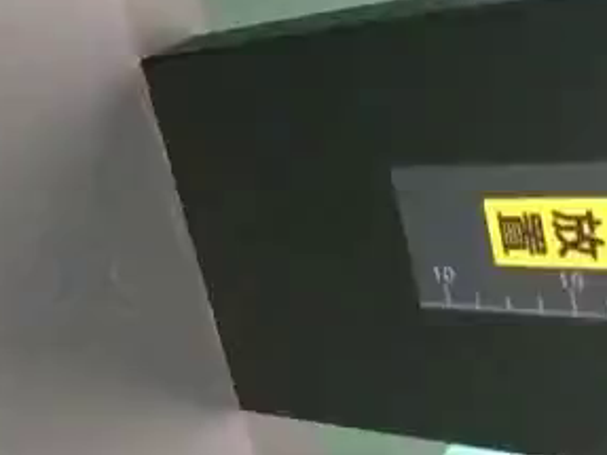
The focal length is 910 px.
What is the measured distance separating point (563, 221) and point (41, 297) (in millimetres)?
149

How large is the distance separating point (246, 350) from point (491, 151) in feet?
0.41

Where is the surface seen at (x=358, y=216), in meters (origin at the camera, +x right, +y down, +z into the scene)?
(0.016, -0.004, 0.282)

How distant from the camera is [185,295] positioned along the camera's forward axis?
1.061 feet

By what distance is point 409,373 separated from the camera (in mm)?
295

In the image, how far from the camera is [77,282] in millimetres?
282

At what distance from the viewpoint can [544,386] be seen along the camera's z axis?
0.888 ft

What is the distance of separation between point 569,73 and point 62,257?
155 mm

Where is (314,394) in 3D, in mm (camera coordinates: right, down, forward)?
(2, 57, 321)

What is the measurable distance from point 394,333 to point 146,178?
96 mm

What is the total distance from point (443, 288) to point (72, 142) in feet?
0.40

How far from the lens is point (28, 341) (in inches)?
10.42

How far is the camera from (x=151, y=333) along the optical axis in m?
0.31

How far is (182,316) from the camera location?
322 mm

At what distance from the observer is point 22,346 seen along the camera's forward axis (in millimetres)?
263

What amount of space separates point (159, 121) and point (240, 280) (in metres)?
0.06

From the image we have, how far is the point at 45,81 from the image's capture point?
10.66 inches

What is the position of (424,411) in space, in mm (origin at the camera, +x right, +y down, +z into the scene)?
(36, 57, 298)
